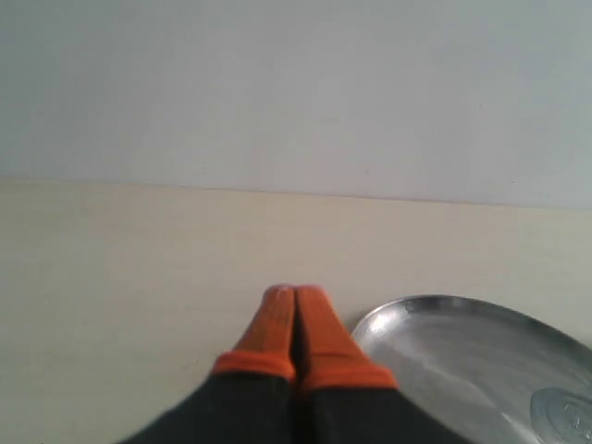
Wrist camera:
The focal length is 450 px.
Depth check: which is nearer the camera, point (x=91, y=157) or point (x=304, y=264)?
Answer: point (x=304, y=264)
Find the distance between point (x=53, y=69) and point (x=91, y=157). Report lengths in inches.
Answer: 4.9
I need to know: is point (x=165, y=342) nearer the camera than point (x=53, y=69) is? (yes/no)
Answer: yes
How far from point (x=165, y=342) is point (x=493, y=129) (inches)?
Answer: 22.3
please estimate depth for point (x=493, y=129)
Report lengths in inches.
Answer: 27.6
